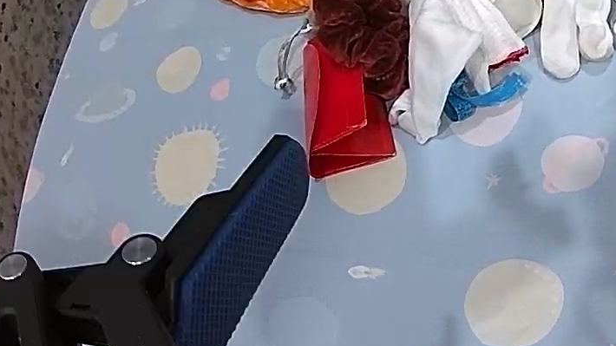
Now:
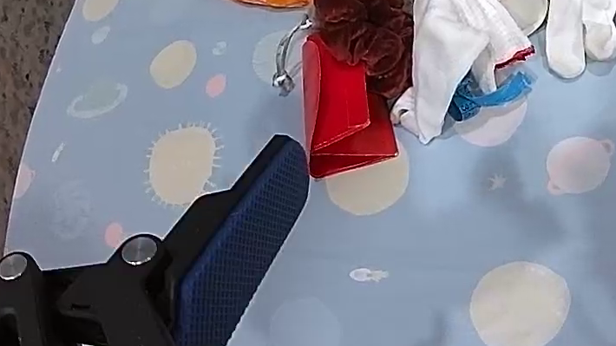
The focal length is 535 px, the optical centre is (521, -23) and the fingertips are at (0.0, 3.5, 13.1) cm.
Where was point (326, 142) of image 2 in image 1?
[325, 143]
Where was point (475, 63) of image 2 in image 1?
[468, 64]
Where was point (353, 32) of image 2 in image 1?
[351, 35]
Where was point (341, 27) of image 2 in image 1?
[339, 30]
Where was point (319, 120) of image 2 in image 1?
[318, 121]
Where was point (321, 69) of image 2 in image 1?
[320, 72]
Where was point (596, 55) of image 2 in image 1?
[590, 56]
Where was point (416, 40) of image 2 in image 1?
[411, 42]
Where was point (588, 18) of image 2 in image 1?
[582, 19]
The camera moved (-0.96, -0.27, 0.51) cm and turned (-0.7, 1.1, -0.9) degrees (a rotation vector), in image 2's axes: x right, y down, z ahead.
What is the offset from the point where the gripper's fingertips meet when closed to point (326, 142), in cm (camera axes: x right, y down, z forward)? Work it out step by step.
In image 1: (325, 143)
Lens distortion: large, but it has little effect on this depth
With the camera's turn undone = (325, 143) rotated by (0.7, -1.1, 0.9) degrees = (311, 134)
Disparity in x = 311 - 326 = -15 px
Pixels from centre = 311 - 521 = -210 px
Depth = (focal length × move right - pixels from centre × move ahead) / disparity = (535 × (-0.96) - (-210) × 0.51) / (-15) = (-513.6 - (-107.1)) / (-15) = -406.5 / (-15) = 27.1 cm
Right of the camera ≈ -10.7 cm
Down from the camera ≈ 9.1 cm
Offset = (right, down, depth) - fingertips = (-10.7, 9.1, 27.1) - (0.0, 3.5, 13.1) = (-10.7, 5.6, 14.0) cm
If I closed now, would that point be between the fingertips? no
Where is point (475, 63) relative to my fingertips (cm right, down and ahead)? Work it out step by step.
In image 1: (468, 64)
Lens distortion: too large to triangulate
Estimated depth ≈ 29.3 cm
Right of the camera = (x - centre x) × depth / focal length = (475 - 521) × 29.3 / 535 = -2.5 cm
Down from the camera = (y - centre y) × depth / focal length = (63 - (-23)) × 29.3 / 535 = 4.7 cm
Offset = (right, down, depth) - fingertips = (-2.5, 4.7, 29.3) - (0.0, 3.5, 13.1) = (-2.5, 1.2, 16.2) cm
If I closed now, would that point be between the fingertips? no
